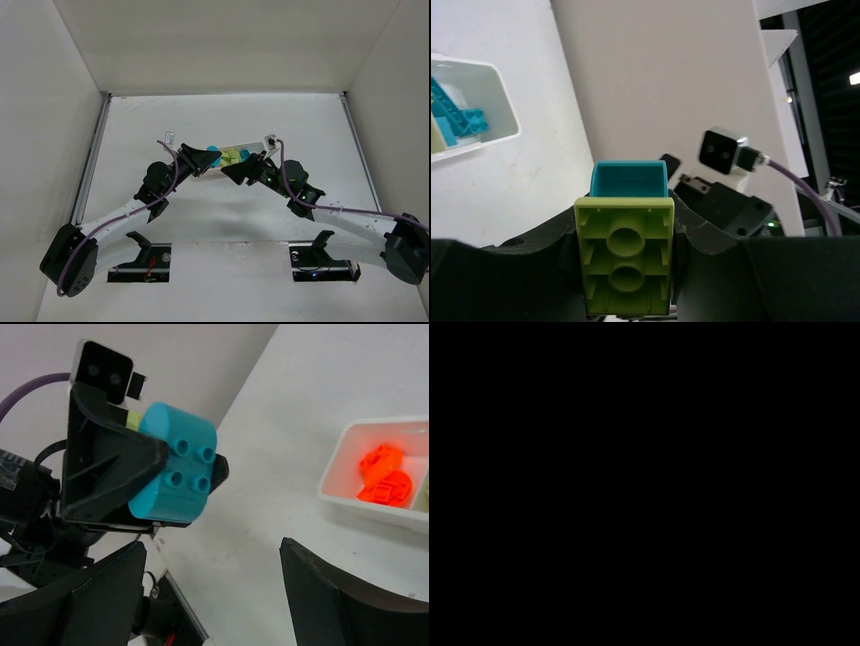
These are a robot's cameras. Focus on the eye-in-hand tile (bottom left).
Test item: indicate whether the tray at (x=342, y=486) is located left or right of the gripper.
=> right
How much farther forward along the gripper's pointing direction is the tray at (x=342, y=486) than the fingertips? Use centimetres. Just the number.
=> 14.9
